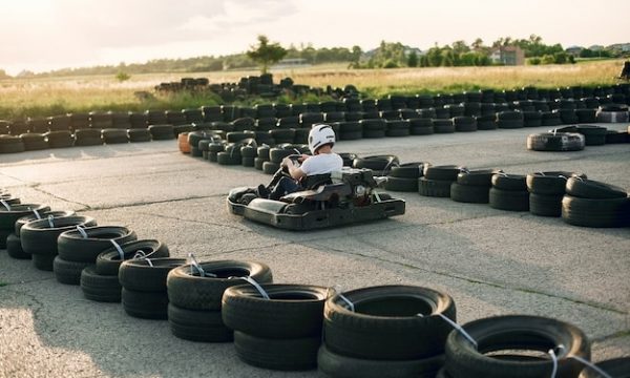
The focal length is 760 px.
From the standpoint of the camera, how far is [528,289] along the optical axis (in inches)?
224

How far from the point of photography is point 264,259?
692 centimetres

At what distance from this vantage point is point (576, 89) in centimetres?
2767

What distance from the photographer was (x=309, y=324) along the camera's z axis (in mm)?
4289

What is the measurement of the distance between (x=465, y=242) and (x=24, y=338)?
13.6 feet

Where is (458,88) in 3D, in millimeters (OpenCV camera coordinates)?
(6989, -4890, 37125)

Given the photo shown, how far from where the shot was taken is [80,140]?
19609 mm

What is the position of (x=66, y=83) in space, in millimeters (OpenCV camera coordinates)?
(-13027, -5536, 39938)

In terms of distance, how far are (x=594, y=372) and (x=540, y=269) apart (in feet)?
10.2

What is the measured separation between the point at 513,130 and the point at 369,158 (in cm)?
1028

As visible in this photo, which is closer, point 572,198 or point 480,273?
point 480,273

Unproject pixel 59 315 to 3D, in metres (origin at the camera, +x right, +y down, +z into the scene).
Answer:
(-1.85, 0.92, 5.52)

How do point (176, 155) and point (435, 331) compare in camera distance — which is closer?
point (435, 331)

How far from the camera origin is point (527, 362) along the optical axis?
3.42 m

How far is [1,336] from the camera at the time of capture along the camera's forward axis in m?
5.11

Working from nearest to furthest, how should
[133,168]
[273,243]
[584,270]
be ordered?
1. [584,270]
2. [273,243]
3. [133,168]

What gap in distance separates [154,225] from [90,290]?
2997 mm

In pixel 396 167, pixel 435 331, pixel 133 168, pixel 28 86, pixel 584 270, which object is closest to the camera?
pixel 435 331

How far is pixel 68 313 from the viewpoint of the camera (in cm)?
556

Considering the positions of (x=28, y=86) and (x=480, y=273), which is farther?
(x=28, y=86)

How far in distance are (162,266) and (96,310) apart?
0.65m

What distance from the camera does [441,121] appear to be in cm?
1984

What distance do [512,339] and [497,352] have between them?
0.63 metres
